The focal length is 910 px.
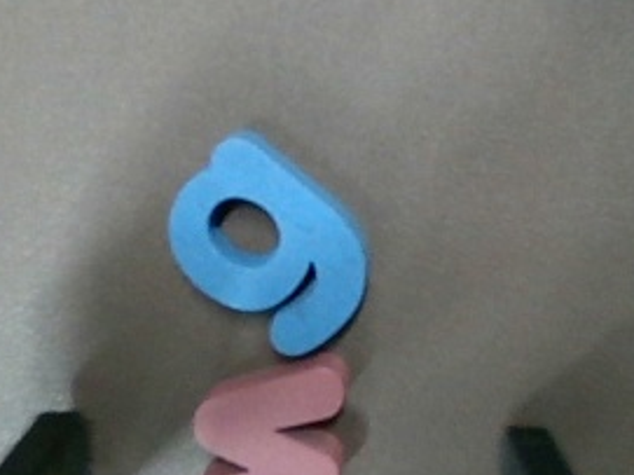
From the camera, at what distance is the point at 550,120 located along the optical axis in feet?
0.458

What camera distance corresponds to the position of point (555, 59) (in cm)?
13.8

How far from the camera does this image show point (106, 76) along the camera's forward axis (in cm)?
14.7

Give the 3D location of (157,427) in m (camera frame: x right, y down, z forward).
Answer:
(-0.027, 0.032, 0.159)

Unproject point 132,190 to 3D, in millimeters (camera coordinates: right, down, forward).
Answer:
(-30, -8, 151)

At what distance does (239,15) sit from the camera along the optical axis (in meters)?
0.142

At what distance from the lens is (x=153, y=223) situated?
15.2cm

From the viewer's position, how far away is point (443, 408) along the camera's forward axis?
0.498ft

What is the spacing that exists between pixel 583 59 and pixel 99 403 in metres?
0.099

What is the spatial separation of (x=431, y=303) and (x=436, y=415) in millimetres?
19

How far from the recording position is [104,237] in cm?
15.3

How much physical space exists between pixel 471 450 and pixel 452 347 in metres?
0.018

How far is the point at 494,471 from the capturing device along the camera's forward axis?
153mm

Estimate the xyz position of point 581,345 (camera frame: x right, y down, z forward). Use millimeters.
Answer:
(43, 17, 147)

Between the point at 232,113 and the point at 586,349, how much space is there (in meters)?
0.068

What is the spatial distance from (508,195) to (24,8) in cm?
8.4

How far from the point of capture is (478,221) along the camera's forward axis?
0.145 meters
